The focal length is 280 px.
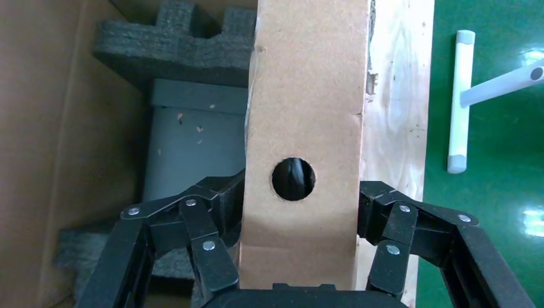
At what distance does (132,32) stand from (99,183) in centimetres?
21.0

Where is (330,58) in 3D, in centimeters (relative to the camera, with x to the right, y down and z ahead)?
(2.4, -4.3, 12.1)

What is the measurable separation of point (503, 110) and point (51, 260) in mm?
1378

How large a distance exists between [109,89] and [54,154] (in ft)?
0.401

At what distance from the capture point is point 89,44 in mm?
343

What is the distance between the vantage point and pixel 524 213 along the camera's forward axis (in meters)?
1.055

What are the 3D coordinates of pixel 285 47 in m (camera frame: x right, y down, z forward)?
(0.005, -0.048, 0.122)

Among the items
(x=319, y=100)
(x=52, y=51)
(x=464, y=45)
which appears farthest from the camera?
(x=464, y=45)

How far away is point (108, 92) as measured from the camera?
1.283 feet

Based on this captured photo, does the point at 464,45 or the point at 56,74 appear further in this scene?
the point at 464,45

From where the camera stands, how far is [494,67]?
1.055 m

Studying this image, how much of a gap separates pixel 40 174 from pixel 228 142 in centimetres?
23.2

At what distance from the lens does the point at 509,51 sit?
1050mm

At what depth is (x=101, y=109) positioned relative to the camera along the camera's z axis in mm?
379

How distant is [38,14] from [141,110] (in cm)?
20.0

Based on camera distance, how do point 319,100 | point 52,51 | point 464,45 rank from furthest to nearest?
point 464,45, point 52,51, point 319,100

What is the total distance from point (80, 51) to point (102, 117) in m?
0.089

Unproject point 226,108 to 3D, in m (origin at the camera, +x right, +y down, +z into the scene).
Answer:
(-0.073, -0.075, 0.428)

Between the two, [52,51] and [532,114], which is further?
[532,114]

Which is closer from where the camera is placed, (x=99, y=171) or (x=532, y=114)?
(x=99, y=171)

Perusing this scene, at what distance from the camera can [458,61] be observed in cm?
104.7

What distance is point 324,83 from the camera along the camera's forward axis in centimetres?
12.0

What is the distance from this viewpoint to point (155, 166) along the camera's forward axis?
17.14 inches
